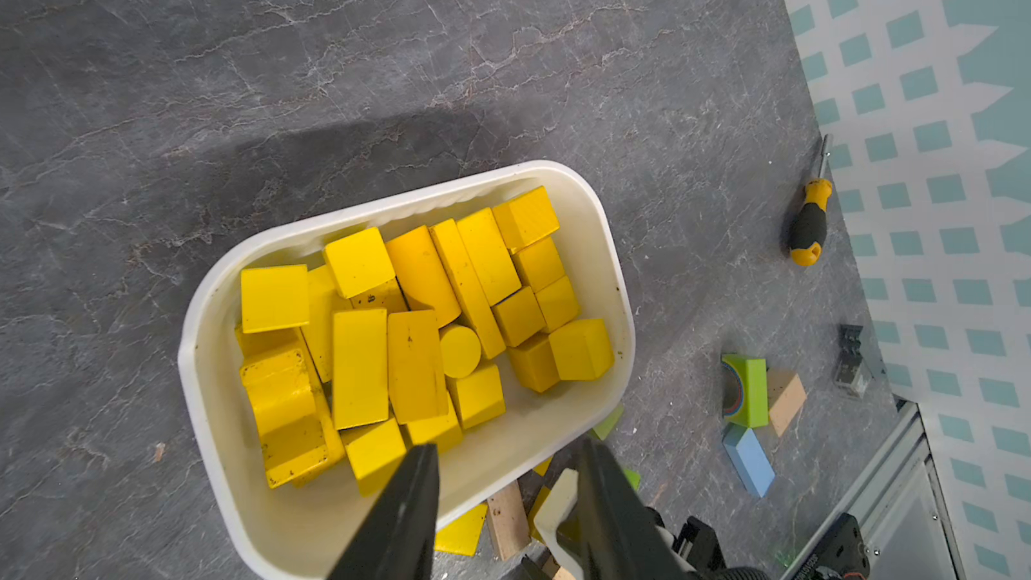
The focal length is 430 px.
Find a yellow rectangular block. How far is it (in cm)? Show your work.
Pixel: (359, 327)
Edges: (333, 369), (387, 368)
Size in the image = sqrt((387 - 333)^2 + (369 - 368)^2) = 54 px
Real size ≈ 2.9 cm
Depth = focal length * real size / size in the image = 430 * 2.9 / 54 = 23.1 cm
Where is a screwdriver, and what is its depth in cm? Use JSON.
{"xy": [806, 241], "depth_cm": 47.9}
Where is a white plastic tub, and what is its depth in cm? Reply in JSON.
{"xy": [290, 529], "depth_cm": 21.7}
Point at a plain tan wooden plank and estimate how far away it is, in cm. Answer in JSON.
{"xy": [510, 529], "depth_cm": 30.1}
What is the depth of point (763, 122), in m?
0.504
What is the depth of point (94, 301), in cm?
22.1
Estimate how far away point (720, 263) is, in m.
0.442
